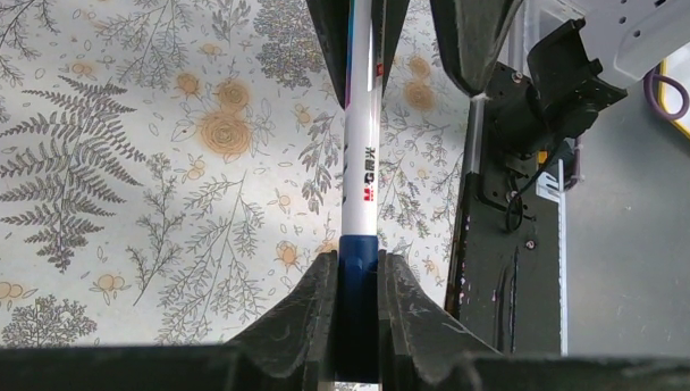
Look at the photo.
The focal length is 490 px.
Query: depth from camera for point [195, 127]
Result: 42.2 centimeters.
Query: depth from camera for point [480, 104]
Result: 56.4 centimeters.
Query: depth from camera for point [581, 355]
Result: 47.6 centimeters.
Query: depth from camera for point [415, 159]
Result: 49.9 centimeters.
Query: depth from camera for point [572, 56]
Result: 43.1 centimeters.
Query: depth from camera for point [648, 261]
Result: 57.0 centimeters.
